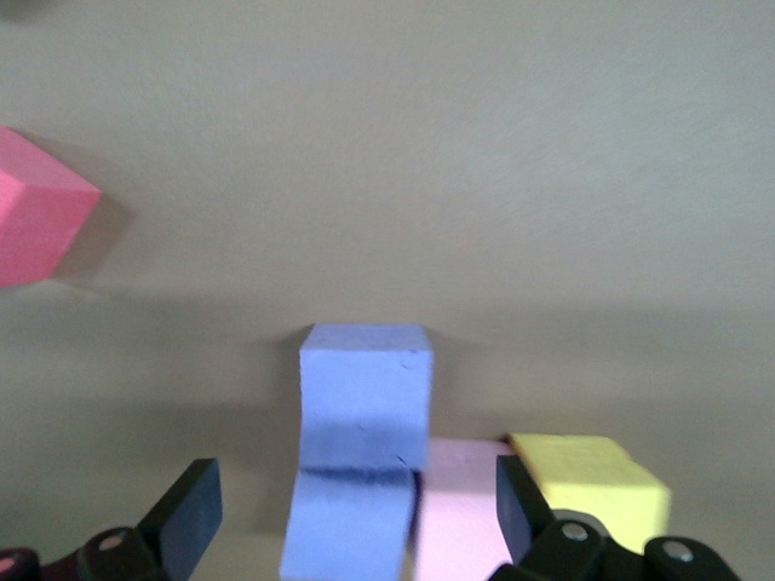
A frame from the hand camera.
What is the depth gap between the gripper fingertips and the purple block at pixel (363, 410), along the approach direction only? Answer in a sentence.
The purple block at pixel (363, 410) lies ahead of the gripper tips, along the gripper axis, by 2.2 inches.

